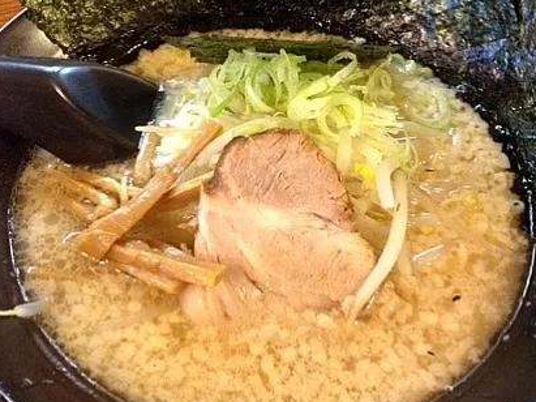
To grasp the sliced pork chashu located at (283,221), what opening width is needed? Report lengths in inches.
2.1 inches
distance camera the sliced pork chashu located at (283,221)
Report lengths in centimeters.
40.5 centimeters
